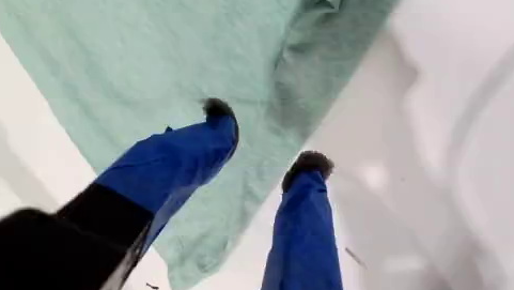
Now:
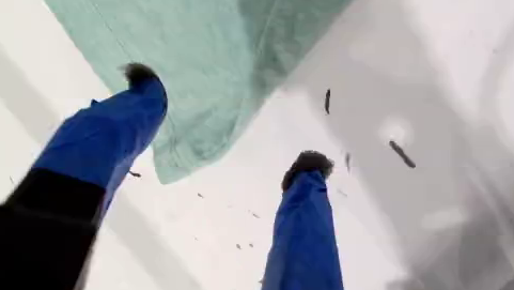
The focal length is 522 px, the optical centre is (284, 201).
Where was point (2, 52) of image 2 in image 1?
[52, 197]
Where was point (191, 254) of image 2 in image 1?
out of view
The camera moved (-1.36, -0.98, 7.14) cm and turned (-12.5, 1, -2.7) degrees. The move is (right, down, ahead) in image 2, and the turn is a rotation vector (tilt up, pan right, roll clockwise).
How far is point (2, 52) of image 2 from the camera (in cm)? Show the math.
In image 1: (52, 197)
Lens distortion: small
With the camera's turn undone = (52, 197) rotated by (12.5, -1, 2.7) degrees = (37, 69)
Parallax in x = 37 - 2 = 35 px
Pixels from centre = 37 - 284 = -247 px
Depth = (focal length * move right - pixels from centre * move ahead) / parallax = (522 * (-1.36) - (-247) * 7.14) / 35 = (-709.92 - (-1763.58)) / 35 = 1053.66 / 35 = 30.1 cm
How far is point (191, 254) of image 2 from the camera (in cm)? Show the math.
In image 1: out of view, so can't triangulate
Depth: about 31.4 cm
